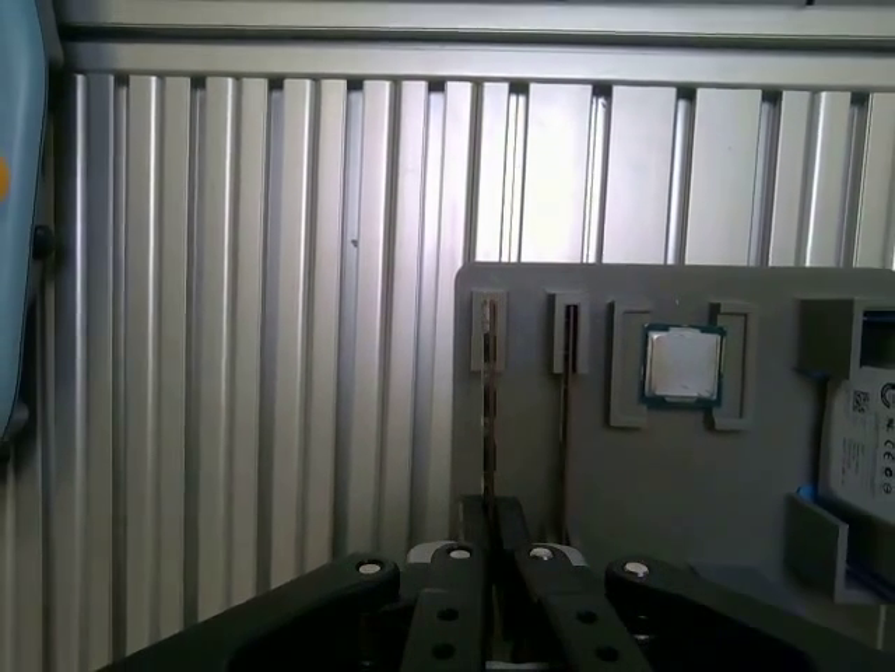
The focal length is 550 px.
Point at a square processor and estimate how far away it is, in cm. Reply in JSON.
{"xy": [681, 356], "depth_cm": 24.7}
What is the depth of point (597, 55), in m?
0.260
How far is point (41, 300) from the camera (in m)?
0.284
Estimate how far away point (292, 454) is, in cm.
28.1
